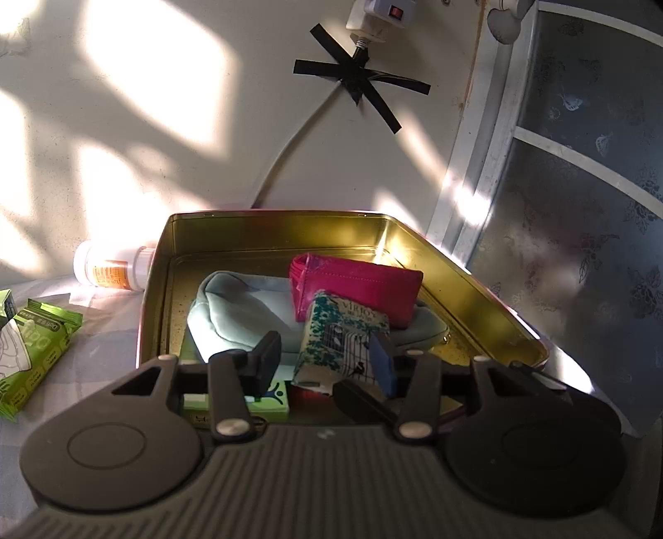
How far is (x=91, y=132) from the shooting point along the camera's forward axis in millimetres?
238

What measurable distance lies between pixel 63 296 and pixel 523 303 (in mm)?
710

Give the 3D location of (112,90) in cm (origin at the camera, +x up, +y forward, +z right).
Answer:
(18.4, 22.7, -22.0)

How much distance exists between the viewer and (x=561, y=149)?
0.37 metres

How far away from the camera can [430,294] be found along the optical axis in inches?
14.54

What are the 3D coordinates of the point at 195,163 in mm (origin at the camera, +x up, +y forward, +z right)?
(120, 324, -149)

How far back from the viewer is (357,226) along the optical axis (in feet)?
1.41

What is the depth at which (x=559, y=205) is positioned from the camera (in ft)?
1.31

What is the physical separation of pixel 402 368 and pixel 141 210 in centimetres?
34.2

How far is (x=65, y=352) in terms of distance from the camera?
198 mm

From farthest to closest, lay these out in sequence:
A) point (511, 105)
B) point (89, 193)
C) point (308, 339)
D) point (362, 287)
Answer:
point (511, 105) → point (89, 193) → point (362, 287) → point (308, 339)

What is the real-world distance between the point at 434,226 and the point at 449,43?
0.36 metres

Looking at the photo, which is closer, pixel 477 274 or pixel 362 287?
pixel 362 287

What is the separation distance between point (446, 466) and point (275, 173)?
0.38 metres

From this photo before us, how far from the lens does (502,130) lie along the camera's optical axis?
455 mm

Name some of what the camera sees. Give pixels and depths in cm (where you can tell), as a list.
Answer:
- pale blue pouch [224,307]: 19.4 cm
- gold-lined tin box [477,286]: 29.5 cm
- taped cable [361,79]
- pink wallet [365,286]: 23.5 cm
- white bottle [112,265]: 27.1 cm
- frosted window [580,207]

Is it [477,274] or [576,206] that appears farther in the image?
[477,274]

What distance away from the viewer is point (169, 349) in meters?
0.24
